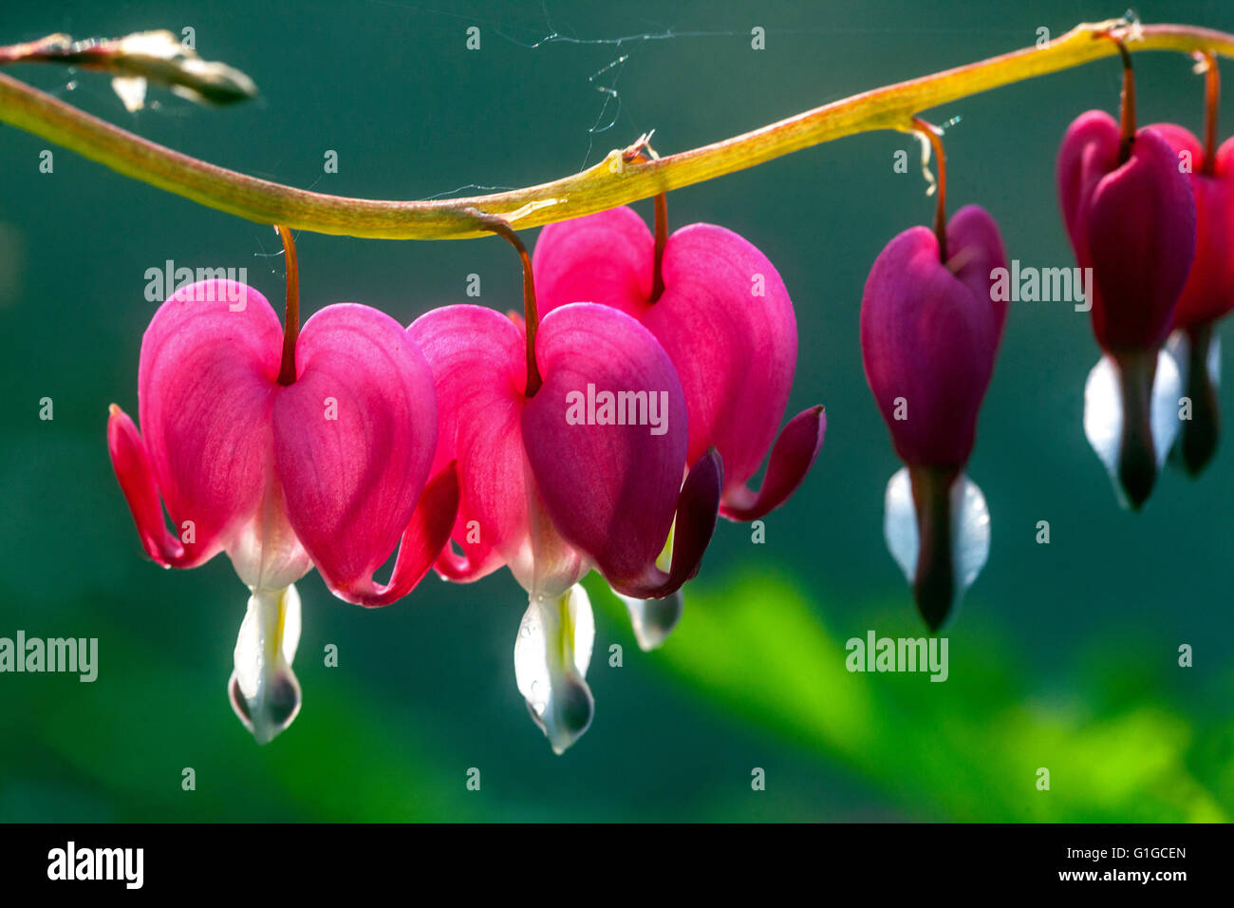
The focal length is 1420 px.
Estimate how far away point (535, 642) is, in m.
0.089
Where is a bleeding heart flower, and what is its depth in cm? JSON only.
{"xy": [282, 463], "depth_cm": 8.2}
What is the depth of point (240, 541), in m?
0.085
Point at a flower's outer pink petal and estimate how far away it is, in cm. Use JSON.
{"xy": [353, 444], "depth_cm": 8.2}
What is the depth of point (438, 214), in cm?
8.6
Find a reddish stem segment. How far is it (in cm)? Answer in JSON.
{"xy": [527, 293], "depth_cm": 8.4}
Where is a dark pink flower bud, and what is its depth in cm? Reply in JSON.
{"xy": [936, 394], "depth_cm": 9.1}
